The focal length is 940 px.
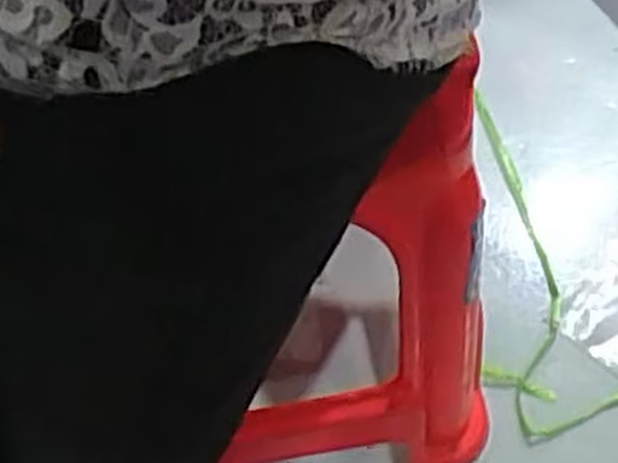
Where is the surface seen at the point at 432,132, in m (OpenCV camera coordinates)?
(0.080, -0.064, 0.604)

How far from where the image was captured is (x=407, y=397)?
0.834 m

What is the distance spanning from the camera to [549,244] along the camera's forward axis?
109.2 cm

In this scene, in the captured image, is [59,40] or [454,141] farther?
[454,141]

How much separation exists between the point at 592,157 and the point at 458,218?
565 millimetres

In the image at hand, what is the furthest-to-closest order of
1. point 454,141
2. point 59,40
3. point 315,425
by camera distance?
point 315,425
point 454,141
point 59,40

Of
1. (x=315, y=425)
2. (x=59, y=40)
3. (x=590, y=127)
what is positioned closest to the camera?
(x=59, y=40)

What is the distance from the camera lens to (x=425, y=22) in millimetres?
454

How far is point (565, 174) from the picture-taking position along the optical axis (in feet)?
3.823

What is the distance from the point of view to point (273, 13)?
0.410 metres

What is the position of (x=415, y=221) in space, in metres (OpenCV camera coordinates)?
(0.077, -0.007, 0.672)

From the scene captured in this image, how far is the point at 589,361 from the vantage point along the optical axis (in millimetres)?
1005

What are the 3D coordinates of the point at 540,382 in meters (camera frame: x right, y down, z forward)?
(0.246, 0.162, 0.985)

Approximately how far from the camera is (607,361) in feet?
3.297

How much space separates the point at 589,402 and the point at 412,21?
652 mm

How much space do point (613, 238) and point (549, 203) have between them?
91mm

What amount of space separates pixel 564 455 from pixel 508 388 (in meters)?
0.088

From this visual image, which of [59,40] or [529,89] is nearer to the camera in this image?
[59,40]

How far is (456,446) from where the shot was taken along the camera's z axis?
92.9 centimetres

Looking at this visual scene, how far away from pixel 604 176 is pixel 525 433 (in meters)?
0.376

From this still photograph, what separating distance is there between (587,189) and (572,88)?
0.522 feet

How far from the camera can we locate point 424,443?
2.878 feet

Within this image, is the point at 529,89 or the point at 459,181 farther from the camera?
the point at 529,89
